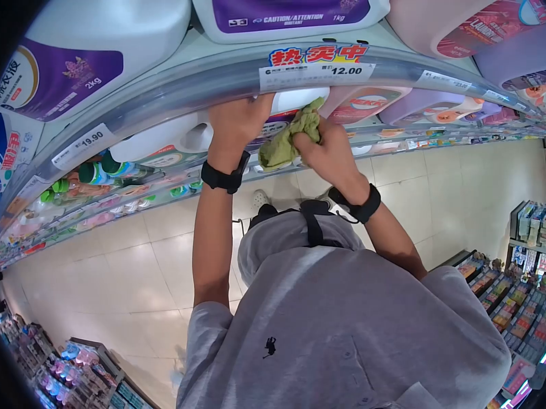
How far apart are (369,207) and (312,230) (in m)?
0.154

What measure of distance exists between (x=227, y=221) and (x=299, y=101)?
8.47 inches

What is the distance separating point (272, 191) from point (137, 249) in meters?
1.165

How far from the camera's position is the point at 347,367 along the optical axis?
0.159 m

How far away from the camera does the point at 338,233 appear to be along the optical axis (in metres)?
0.465

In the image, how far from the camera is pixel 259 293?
11.72 inches

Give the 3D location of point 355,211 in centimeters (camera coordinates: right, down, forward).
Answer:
(12.7, 1.1, 30.7)

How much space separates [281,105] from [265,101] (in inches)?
2.33

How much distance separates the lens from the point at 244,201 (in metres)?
1.443

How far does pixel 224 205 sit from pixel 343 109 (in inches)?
11.46

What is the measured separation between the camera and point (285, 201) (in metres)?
1.479

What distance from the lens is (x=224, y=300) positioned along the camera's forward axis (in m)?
0.334

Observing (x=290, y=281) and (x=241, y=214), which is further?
(x=241, y=214)

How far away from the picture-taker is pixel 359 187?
28.8 centimetres

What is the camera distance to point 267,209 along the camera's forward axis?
132.8cm

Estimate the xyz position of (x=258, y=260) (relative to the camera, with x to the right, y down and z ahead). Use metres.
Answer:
(-0.032, 0.117, 0.431)

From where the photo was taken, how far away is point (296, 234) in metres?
0.454

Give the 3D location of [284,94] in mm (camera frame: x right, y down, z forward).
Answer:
(13, -150, 258)

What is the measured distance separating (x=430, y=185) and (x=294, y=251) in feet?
6.151
